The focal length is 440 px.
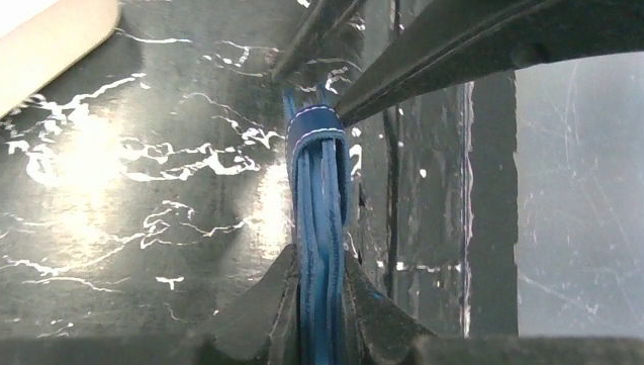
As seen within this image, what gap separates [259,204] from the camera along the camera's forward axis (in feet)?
0.997

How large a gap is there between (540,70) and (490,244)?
0.576ft

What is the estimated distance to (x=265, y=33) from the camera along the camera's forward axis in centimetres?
32.1

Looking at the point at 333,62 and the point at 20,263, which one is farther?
the point at 333,62

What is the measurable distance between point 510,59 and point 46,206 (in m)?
0.261

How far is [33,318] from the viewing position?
0.249 meters

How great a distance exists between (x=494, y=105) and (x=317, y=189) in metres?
0.314

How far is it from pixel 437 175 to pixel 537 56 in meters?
0.253

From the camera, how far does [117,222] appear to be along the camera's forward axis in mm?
271

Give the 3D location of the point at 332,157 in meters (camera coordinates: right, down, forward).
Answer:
(0.003, -0.007, 0.126)

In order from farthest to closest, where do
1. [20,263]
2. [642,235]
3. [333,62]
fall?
1. [642,235]
2. [333,62]
3. [20,263]

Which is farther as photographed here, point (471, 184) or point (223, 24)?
point (471, 184)

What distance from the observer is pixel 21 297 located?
0.814 ft

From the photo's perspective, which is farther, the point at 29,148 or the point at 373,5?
the point at 373,5

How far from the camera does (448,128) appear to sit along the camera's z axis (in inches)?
14.53

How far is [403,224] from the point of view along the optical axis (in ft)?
1.138

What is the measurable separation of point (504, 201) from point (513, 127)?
0.223 feet

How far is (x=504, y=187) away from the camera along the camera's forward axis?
1.247 feet

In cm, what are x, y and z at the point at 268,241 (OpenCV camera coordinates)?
(-3.7, 4.1, 30.3)

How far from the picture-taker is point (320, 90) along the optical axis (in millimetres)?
325

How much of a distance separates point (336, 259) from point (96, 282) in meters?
0.207

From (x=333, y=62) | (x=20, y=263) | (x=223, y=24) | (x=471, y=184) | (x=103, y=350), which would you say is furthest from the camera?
(x=471, y=184)

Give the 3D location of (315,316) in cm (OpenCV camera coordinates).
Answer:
(-0.2, 3.5, 11.2)
